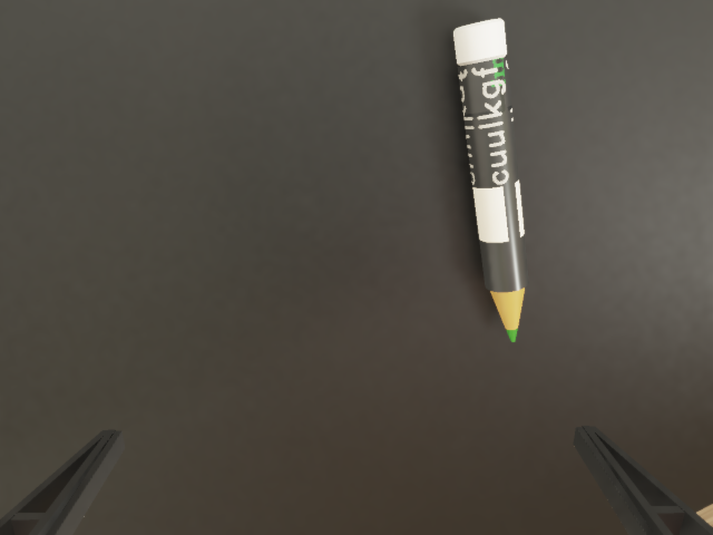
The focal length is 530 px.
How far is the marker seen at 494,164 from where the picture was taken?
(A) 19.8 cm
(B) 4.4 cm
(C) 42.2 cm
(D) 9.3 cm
(A)
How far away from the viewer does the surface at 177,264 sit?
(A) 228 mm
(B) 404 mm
(A)
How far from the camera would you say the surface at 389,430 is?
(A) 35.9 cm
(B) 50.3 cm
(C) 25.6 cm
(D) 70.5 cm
(C)
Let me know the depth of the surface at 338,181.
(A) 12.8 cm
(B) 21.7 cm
(B)
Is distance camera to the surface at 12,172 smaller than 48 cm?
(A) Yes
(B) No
(A)
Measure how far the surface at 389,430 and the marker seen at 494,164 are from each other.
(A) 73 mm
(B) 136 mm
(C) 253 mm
(B)
